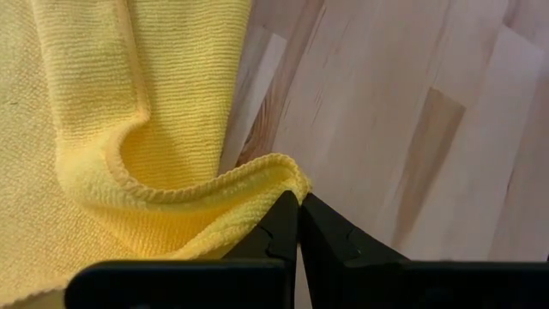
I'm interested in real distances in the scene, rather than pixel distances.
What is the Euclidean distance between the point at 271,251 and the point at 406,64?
From the point at 271,251 to the point at 406,64 it is 6.4 inches.

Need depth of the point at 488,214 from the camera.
The range from the camera to the point at 488,214 is 7.4 inches.

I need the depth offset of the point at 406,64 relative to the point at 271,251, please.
Compared with the point at 271,251, the point at 406,64 is farther from the lens by 4.5 inches.

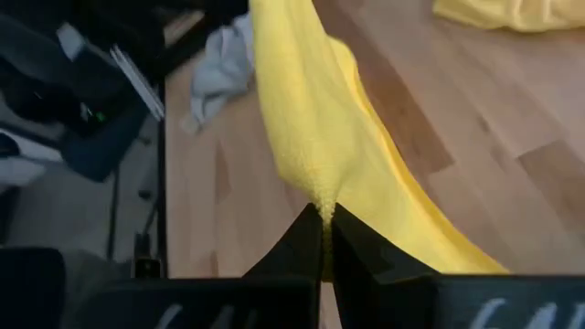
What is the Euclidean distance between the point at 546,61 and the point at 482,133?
From the point at 546,61 to the point at 482,133 it is 3.5 inches.

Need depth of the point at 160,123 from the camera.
The range from the camera to the point at 160,123 is 22.8 inches.

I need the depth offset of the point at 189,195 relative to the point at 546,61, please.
Compared with the point at 546,61, the point at 189,195 is farther from the lens by 7.2 inches.

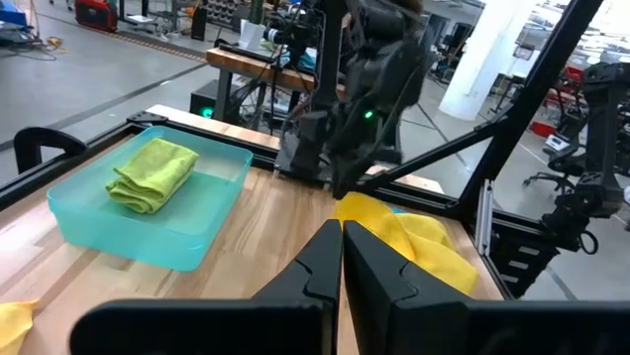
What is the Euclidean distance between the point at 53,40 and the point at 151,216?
From the point at 53,40 to the point at 151,216 it is 198.5 inches.

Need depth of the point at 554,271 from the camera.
The range from the camera to the point at 554,271 is 92.5 inches.

